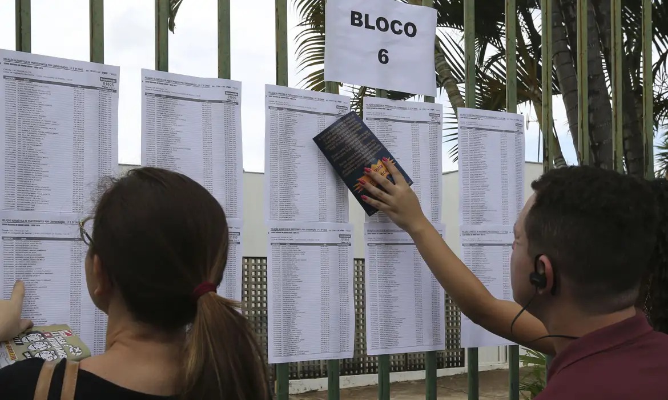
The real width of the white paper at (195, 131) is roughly 0.2 m.
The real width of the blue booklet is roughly 0.1 m.
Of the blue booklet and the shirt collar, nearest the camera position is the shirt collar.
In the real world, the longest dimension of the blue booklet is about 0.2 m.
